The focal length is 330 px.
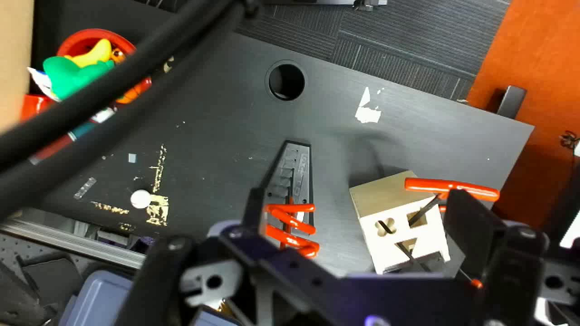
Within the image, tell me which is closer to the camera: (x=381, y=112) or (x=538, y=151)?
(x=381, y=112)

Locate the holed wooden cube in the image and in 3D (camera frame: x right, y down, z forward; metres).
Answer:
(398, 213), at (0.196, 0.091, 0.612)

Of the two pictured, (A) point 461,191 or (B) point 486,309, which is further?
(A) point 461,191

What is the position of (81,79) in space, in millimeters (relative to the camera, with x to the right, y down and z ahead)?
(-342, -137, 541)

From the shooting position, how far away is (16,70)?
0.620 meters

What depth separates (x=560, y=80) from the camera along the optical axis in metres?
1.383

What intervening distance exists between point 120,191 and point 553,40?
1.648 metres

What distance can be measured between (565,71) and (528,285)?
1.718 metres

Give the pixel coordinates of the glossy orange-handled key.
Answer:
[448,185]

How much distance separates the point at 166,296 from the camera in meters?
0.085

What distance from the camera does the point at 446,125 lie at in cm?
69.5

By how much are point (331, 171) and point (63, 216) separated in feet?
2.082

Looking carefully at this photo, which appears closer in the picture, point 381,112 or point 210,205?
point 381,112

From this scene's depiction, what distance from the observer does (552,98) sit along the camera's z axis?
55.35 inches

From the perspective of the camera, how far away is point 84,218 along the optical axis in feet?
2.572

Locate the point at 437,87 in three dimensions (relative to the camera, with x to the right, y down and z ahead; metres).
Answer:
(0.609, -0.322, 1.401)

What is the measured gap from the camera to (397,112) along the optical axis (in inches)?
27.05

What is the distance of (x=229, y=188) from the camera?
74.8cm

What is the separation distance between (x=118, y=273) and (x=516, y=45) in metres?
1.593
